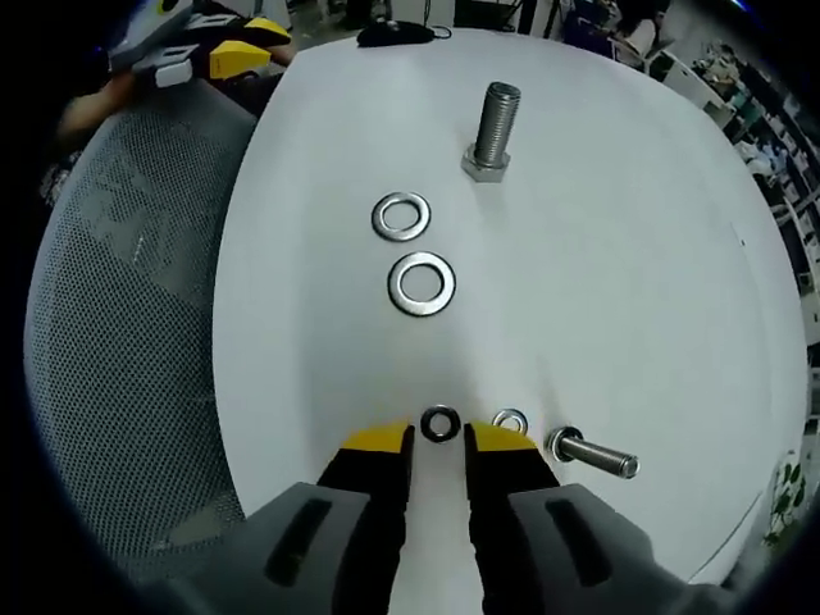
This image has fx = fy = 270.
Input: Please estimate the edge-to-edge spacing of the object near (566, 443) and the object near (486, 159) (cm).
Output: 15 cm
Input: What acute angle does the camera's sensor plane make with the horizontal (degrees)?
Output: 17 degrees
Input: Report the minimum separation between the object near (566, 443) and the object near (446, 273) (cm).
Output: 9 cm
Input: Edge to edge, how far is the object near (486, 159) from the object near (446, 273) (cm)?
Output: 6 cm
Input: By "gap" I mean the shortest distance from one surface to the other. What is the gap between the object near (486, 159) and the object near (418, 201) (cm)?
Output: 3 cm
